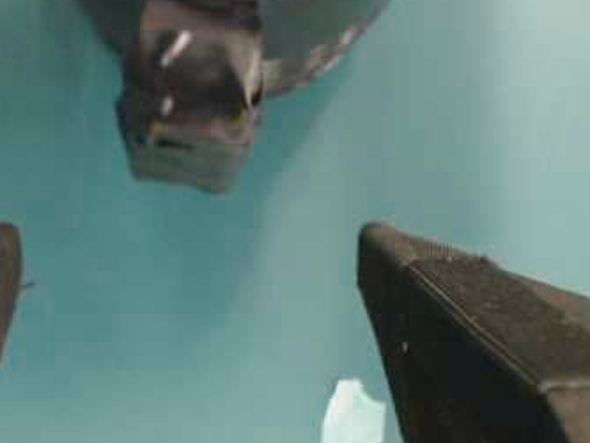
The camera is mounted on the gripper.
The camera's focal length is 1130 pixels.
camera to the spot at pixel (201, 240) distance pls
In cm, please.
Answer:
About 22.4 cm.
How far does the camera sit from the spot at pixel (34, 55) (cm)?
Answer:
About 22.9 cm.
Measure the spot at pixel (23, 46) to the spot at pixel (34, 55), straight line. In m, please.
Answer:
About 0.003 m.
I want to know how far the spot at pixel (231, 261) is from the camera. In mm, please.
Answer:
About 223 mm.
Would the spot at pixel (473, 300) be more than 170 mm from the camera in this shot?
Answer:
Nope.
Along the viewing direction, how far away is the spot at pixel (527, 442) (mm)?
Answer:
About 89 mm.
